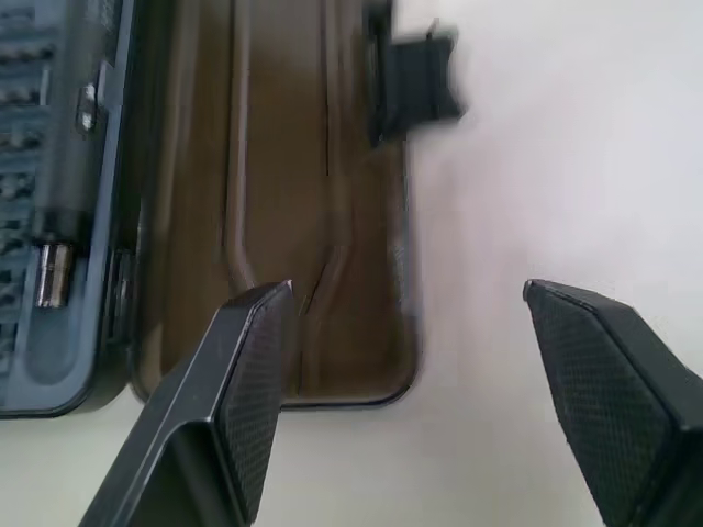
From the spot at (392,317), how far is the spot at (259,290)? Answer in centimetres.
4.6 centimetres
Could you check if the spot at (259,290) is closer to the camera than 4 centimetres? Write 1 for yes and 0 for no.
0
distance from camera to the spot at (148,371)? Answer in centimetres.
13.3 centimetres
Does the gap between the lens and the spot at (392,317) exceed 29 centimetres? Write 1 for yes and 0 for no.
0
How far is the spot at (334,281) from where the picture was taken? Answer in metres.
0.132 metres
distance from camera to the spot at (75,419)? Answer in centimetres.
12.9 centimetres
